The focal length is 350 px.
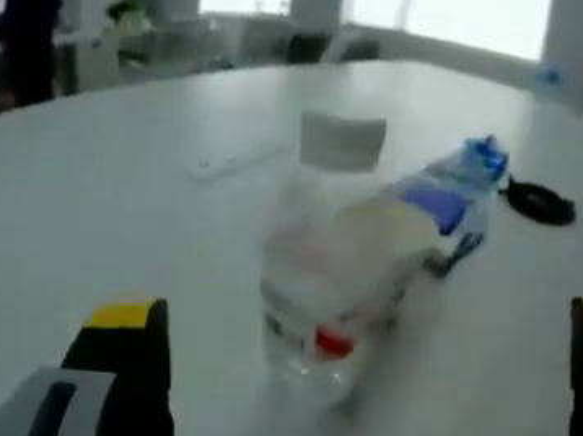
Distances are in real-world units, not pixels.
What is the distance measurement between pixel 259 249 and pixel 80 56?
2850mm

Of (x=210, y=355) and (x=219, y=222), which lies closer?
(x=210, y=355)

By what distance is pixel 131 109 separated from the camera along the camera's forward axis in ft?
2.22

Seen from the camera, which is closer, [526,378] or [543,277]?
[526,378]

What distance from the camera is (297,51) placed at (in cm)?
255.8

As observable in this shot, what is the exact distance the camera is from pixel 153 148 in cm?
50.9

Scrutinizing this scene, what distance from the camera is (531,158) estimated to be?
1.903ft

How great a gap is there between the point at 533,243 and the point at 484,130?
0.50 meters

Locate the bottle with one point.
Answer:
[321, 288]

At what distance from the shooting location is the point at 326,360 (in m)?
0.16

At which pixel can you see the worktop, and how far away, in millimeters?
(77, 199), 369 millimeters

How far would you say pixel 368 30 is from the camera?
251.4cm

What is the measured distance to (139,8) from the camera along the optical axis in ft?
8.38

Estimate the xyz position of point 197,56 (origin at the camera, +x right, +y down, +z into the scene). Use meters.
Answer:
(-0.726, -1.119, 2.243)

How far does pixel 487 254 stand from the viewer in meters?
0.32

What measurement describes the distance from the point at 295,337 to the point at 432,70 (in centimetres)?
184.3

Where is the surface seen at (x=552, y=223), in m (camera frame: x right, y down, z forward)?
(0.343, 0.022, 0.365)

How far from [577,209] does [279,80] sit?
0.89 m

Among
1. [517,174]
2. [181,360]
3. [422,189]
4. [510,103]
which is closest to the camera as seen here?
[181,360]
